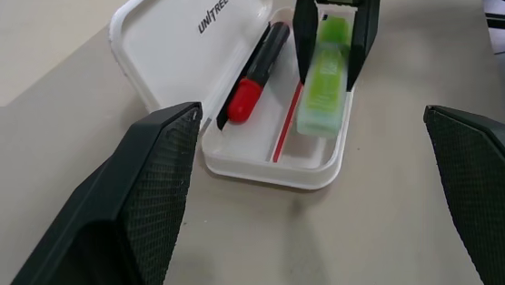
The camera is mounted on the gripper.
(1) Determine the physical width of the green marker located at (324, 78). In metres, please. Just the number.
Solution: 0.025
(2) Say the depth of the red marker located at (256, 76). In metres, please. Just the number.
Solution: 0.273
